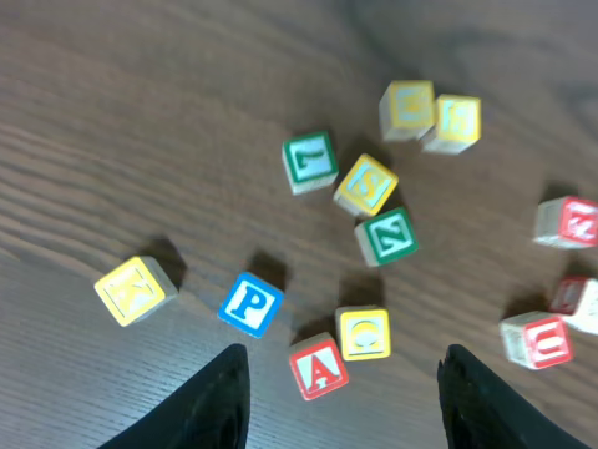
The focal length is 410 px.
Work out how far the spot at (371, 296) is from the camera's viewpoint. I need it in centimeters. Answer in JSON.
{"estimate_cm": 28.2}
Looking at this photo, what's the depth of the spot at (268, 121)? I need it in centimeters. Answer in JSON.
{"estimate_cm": 29.4}
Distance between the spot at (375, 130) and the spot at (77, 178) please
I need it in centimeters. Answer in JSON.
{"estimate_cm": 20.7}
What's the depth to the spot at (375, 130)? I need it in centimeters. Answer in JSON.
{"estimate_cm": 29.6}
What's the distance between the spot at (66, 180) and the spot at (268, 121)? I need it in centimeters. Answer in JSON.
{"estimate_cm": 13.9}
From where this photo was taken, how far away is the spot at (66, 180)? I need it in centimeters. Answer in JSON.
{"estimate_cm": 28.4}
